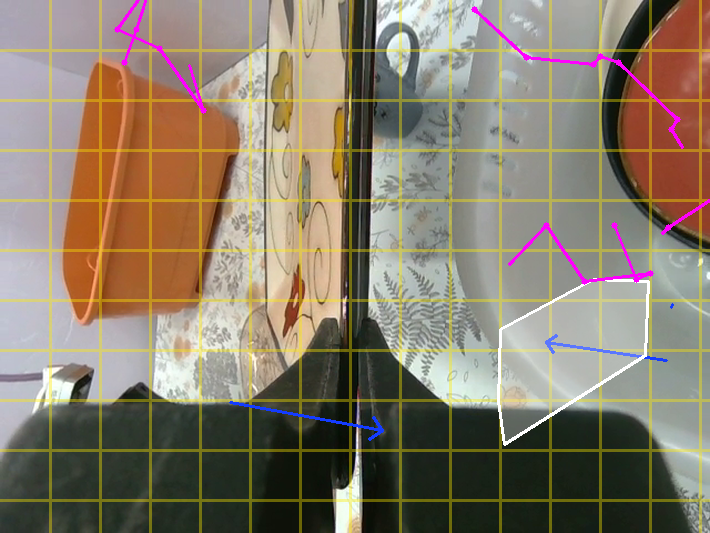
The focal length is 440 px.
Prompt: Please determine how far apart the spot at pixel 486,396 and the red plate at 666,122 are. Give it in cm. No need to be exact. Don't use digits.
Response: twenty-three centimetres

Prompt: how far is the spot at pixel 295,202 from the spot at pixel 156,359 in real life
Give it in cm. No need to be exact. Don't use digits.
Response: seventy-eight centimetres

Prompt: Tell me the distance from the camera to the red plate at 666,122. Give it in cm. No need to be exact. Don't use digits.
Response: eighteen centimetres

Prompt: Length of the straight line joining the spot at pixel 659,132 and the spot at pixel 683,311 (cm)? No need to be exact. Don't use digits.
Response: twelve centimetres

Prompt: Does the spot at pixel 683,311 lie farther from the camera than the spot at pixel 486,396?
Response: no

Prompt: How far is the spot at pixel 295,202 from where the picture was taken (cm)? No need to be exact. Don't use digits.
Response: twenty-one centimetres

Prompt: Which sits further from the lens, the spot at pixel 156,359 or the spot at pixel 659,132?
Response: the spot at pixel 156,359

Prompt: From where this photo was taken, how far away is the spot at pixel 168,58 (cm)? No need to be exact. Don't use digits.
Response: seventy-one centimetres

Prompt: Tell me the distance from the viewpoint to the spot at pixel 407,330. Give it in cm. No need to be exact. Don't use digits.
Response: forty centimetres

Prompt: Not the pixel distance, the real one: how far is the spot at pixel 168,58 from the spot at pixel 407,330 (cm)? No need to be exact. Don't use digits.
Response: sixty-two centimetres

